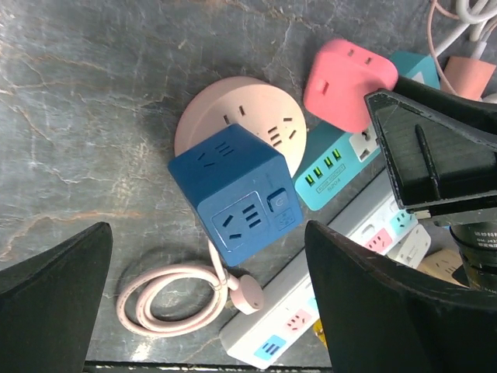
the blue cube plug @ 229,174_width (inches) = 2.3
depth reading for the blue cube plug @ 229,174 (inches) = 7.4
